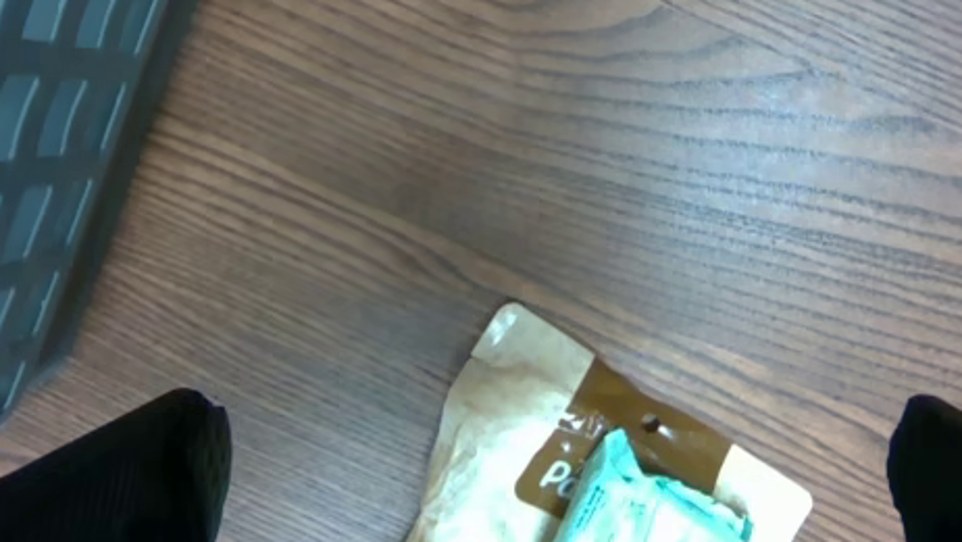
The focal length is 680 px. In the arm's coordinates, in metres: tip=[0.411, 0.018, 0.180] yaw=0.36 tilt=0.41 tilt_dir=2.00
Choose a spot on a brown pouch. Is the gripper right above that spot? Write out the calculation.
Brown pouch: pixel (521, 453)
Going straight down, the gripper lands at: (554, 254)
Gap right in the image ≈ -0.011 m
Gap up in the image ≈ -0.075 m
Image right, in the arm's axes = (cos(yaw), sin(yaw)) = (cos(0.36), sin(0.36)) = (0.936, 0.352)
Image up, in the arm's axes = (-sin(yaw), cos(yaw)) = (-0.352, 0.936)
Move = gap right · image right + gap up · image up = -0.011 · (0.936, 0.352) + (-0.075) · (-0.352, 0.936) = (0.016, -0.074) m
New position = tip + move = (0.411, 0.018) + (0.016, -0.074) = (0.427, -0.056) m
Distance to move = √(0.016² + (-0.074)²) = 0.076 m
Lined up (within 0.02 m)? 0.076 ≥ 0.02, so no
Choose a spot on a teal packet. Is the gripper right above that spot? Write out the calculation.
Teal packet: pixel (654, 520)
Going straight down, the gripper lands at: (554, 254)
Gap right in the image ≈ 0.039 m
Gap up in the image ≈ -0.094 m
Image right, in the arm's axes = (cos(yaw), sin(yaw)) = (cos(0.36), sin(0.36)) = (0.936, 0.352)
Image up, in the arm's axes = (-sin(yaw), cos(yaw)) = (-0.352, 0.936)
Move = gap right · image right + gap up · image up = 0.039 · (0.936, 0.352) + (-0.094) · (-0.352, 0.936) = (0.070, -0.074) m
New position = tip + move = (0.411, 0.018) + (0.070, -0.074) = (0.481, -0.056) m
Distance to move = √(0.070² + (-0.074)²) = 0.102 m
Lined up (within 0.02 m)? 0.102 ≥ 0.02, so no
